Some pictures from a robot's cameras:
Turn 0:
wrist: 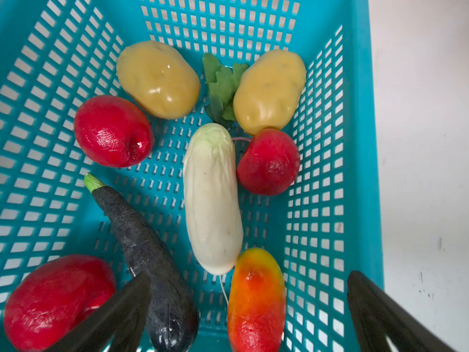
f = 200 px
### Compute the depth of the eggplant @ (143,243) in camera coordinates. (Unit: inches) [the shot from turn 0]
6.9

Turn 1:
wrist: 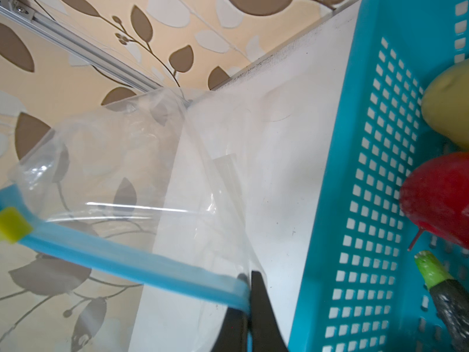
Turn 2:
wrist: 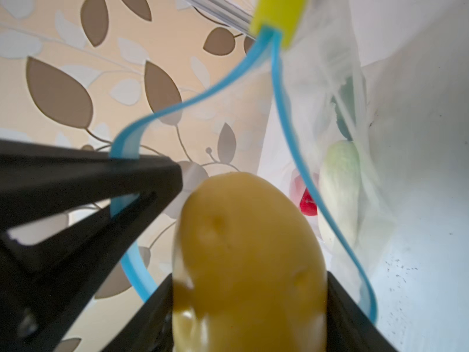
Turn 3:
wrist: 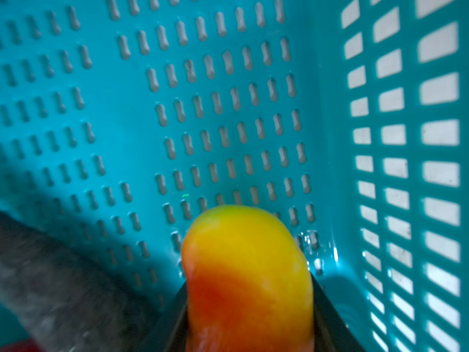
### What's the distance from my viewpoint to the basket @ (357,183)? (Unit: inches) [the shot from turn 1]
5.0

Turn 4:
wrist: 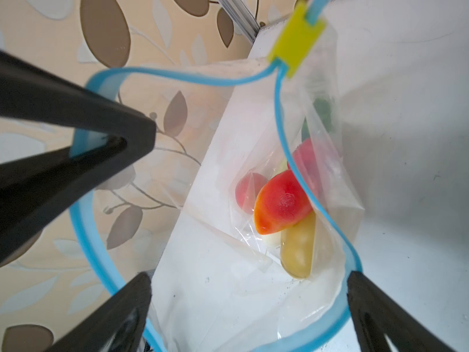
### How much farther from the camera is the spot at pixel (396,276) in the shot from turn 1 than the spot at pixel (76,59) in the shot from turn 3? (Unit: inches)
2.3

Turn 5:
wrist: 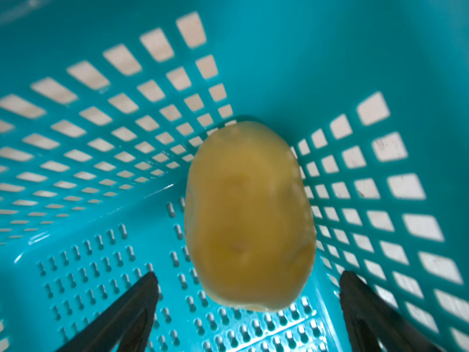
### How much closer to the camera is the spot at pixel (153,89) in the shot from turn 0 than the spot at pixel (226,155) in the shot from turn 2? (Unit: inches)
15.9

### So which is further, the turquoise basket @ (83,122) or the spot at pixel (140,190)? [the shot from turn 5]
spot at pixel (140,190)

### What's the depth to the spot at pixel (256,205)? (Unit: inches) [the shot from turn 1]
12.3

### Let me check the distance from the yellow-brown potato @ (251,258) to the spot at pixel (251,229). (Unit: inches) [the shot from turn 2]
0.4

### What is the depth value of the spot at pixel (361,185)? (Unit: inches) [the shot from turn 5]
2.6

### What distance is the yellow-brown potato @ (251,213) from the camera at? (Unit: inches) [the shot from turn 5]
3.4

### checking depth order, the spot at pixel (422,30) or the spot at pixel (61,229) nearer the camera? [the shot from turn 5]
spot at pixel (422,30)

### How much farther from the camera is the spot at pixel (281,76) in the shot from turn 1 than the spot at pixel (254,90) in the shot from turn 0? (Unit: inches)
5.9

